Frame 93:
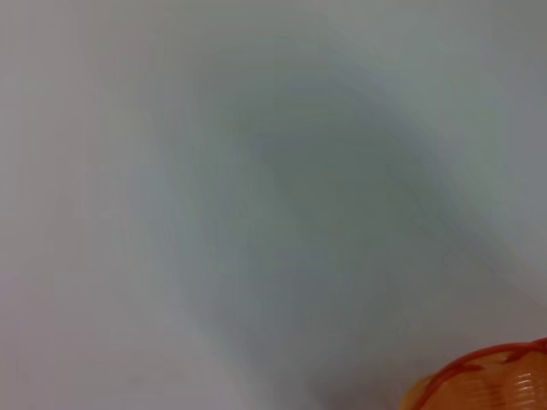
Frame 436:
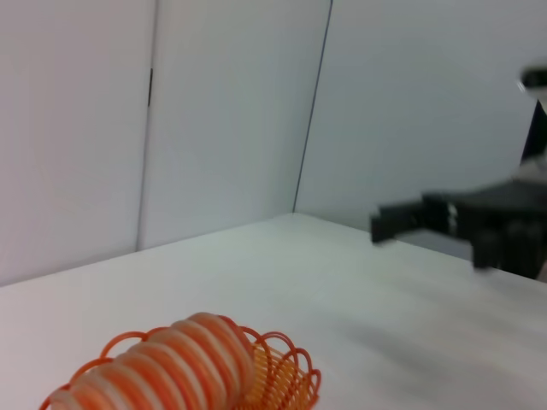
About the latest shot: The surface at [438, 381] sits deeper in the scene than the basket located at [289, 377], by 97 mm.
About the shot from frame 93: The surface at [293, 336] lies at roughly 247 mm from the camera.
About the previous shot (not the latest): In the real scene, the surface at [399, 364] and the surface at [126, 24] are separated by 243 mm, point to point.
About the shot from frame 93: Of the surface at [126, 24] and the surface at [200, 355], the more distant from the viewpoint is the surface at [126, 24].
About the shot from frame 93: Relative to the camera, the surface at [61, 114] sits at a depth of 278 mm.
